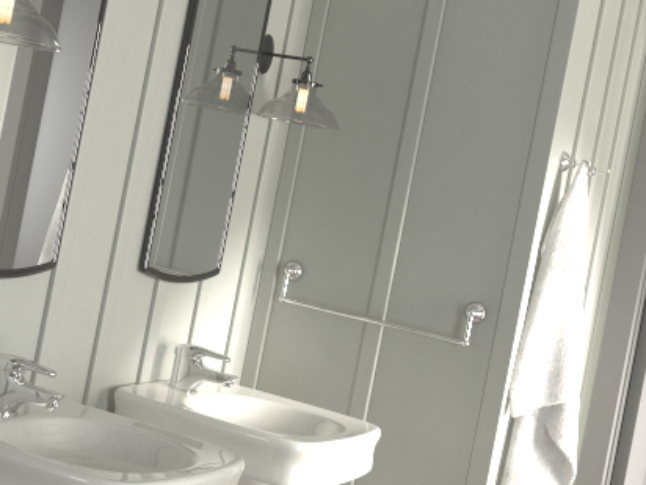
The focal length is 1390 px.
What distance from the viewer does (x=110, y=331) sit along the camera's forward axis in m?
3.33

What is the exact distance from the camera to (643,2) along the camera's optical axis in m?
4.49

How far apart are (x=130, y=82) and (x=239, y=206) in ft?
2.44

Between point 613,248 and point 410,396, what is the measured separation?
116 centimetres

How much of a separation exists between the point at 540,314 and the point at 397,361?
1.34 ft

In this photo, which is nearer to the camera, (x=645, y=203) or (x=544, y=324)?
(x=544, y=324)

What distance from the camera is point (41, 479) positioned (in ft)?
8.14

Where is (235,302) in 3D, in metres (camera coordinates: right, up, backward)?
(-0.25, -0.17, -3.96)

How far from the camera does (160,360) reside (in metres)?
3.62

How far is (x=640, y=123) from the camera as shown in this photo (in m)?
4.72

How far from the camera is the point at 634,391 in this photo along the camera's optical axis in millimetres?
4766

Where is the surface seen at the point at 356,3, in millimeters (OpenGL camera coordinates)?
(97, 690, -4022)

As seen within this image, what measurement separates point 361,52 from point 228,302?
2.67 ft

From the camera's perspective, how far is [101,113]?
3124 mm

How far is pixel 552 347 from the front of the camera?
389cm

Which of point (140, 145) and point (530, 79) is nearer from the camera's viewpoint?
point (140, 145)

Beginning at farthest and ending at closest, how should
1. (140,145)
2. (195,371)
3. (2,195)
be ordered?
(195,371) → (140,145) → (2,195)

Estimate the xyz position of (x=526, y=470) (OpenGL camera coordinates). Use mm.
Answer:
(545, -618, -3950)

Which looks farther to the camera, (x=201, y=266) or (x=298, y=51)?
(x=298, y=51)

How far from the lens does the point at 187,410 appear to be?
329 cm

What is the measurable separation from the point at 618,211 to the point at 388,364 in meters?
1.20

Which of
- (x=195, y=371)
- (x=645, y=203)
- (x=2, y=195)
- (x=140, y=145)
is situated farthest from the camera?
(x=645, y=203)

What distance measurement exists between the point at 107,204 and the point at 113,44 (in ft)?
1.25
